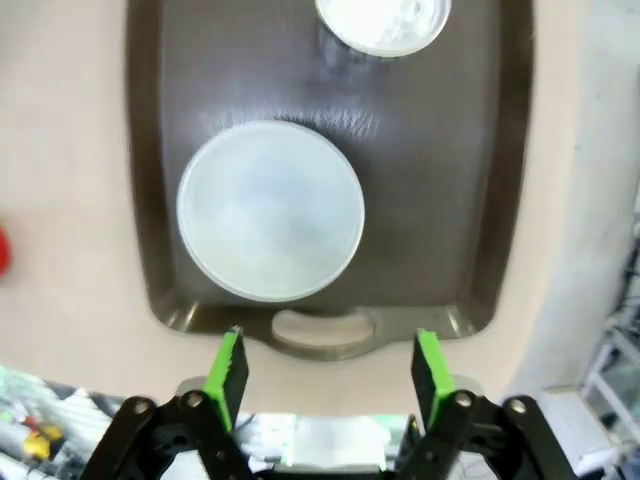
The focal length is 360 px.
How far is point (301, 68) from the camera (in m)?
0.230
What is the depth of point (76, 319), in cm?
31.4
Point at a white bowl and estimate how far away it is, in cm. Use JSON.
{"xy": [382, 20], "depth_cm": 21.3}
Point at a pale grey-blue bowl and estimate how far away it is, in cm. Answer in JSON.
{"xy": [270, 211], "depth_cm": 26.7}
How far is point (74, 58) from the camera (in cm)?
22.0
